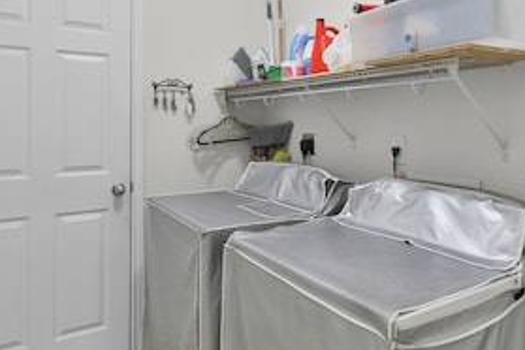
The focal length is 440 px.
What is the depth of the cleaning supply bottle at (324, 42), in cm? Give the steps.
Endpoints: (322, 18), (315, 74)
Actual span ≈ 25.3 cm
Apparent span = √((322 - 315)² + (74 - 18)²) = 56 px
Distance = focal length × actual span / apparent span = 440 × 25.3 / 56 = 198.8 cm
